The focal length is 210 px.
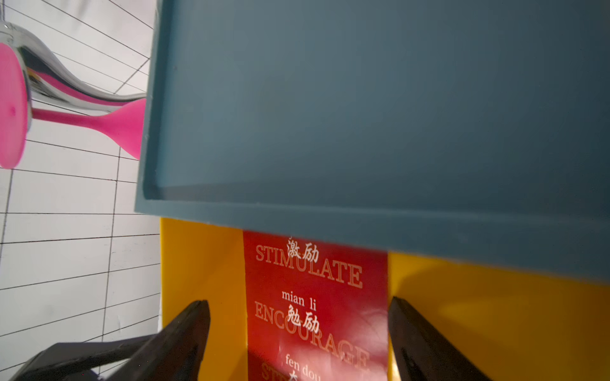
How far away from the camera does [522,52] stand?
1.36 inches

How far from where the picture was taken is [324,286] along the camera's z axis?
0.12 meters

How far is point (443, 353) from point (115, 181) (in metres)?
0.72

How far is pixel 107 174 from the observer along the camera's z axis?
1.800ft

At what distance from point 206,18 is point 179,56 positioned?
22 mm

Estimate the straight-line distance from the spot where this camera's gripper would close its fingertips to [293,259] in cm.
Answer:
3.3

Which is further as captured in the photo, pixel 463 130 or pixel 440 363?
pixel 440 363

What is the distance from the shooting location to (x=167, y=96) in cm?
10.3

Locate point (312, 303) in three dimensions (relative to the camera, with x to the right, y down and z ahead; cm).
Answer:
(0.8, 5.9, 12.0)

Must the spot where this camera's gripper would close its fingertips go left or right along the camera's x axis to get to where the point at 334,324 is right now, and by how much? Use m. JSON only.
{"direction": "right", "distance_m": 0.019}

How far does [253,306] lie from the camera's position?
0.15 m

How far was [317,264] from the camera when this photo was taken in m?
0.12

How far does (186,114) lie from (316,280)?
0.10 meters

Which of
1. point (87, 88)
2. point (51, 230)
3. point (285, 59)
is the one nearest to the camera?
point (285, 59)

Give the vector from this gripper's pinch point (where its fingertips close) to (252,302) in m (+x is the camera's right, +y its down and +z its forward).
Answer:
(-0.031, 0.021, 0.051)

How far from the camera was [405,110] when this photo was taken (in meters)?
0.04

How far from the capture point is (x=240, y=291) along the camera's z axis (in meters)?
0.15

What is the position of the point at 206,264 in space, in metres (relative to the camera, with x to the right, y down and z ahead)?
(-0.055, 0.042, 0.129)

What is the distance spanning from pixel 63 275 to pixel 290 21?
0.70 m

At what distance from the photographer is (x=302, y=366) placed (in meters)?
0.12

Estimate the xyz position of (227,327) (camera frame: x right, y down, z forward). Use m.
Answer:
(-0.046, 0.084, 0.140)

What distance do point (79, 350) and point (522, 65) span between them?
0.789ft

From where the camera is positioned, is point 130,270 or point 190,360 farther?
point 130,270

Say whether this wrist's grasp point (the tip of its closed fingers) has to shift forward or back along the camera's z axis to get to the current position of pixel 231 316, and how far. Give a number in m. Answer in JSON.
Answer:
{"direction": "forward", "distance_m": 0.047}

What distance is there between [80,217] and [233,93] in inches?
25.92

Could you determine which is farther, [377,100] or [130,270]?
[130,270]

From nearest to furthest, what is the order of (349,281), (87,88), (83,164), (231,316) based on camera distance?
(349,281) → (231,316) → (87,88) → (83,164)
